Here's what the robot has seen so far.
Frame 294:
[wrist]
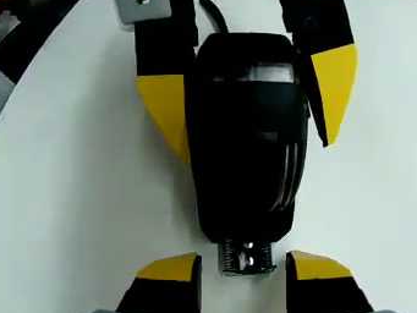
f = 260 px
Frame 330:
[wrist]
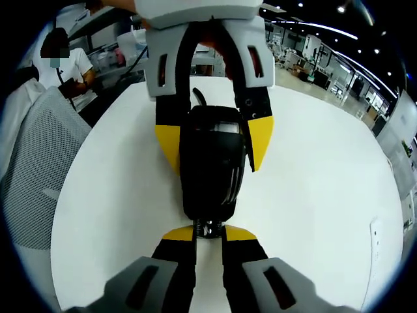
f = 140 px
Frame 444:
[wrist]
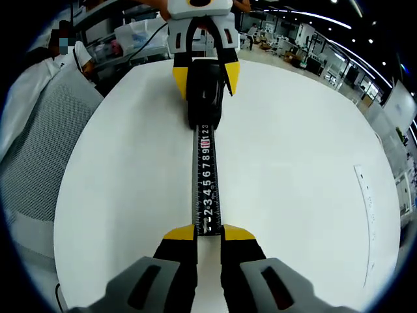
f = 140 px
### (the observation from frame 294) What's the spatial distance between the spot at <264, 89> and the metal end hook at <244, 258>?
80 mm

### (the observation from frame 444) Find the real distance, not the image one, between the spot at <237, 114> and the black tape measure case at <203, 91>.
87 mm

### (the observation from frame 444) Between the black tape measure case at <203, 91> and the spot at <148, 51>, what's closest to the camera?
the black tape measure case at <203, 91>

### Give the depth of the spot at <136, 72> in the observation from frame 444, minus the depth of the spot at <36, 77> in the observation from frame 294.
84 mm

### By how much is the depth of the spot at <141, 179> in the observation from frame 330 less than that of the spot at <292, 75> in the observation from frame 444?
229 mm

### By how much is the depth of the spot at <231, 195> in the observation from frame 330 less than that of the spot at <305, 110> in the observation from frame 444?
162 mm

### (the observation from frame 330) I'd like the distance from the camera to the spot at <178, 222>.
128 mm

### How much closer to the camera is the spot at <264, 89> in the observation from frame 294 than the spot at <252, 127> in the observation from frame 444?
119 mm

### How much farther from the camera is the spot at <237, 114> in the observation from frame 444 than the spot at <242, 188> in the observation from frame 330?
62 mm

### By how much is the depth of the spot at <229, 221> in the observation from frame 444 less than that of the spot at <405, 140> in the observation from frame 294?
26 mm

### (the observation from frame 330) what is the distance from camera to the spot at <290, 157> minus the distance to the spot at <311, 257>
86 mm

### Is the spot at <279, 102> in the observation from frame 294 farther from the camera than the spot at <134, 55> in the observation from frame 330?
no

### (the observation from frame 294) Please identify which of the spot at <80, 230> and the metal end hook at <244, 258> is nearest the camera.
the metal end hook at <244, 258>

